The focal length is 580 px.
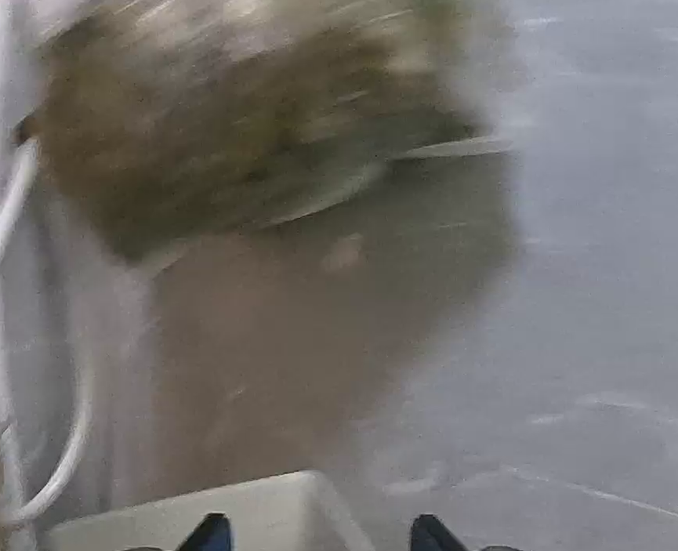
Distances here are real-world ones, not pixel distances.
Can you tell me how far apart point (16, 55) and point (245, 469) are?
46.8 centimetres

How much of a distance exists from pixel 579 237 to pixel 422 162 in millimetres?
102

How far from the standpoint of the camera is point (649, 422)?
27.4 cm

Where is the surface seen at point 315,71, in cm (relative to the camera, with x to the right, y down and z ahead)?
(-1.0, -9.0, 24.2)

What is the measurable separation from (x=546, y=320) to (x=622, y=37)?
0.166 metres

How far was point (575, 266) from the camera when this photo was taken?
295mm

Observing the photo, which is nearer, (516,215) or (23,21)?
(516,215)

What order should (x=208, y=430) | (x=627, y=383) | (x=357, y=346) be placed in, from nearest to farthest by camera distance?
(x=627, y=383) < (x=357, y=346) < (x=208, y=430)

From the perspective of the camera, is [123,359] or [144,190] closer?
[144,190]

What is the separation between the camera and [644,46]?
0.865 ft

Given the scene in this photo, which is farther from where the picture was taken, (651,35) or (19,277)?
(19,277)

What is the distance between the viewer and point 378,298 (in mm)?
366

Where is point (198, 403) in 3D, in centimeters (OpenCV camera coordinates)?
(-11.9, 10.6, 47.1)

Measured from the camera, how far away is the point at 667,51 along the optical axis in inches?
10.12

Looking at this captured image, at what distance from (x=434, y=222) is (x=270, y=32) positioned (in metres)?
0.152

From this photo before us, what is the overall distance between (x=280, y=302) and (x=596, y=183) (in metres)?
0.228

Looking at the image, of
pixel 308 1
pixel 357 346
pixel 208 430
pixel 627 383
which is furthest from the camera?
pixel 208 430

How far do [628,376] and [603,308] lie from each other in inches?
1.54

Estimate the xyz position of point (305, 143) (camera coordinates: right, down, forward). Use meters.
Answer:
(-0.015, -0.061, 0.263)

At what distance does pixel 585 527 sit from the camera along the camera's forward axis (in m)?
0.295

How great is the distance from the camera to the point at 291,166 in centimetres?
27.2

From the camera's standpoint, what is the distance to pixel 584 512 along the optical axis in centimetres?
29.5

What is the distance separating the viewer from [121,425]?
0.541 m
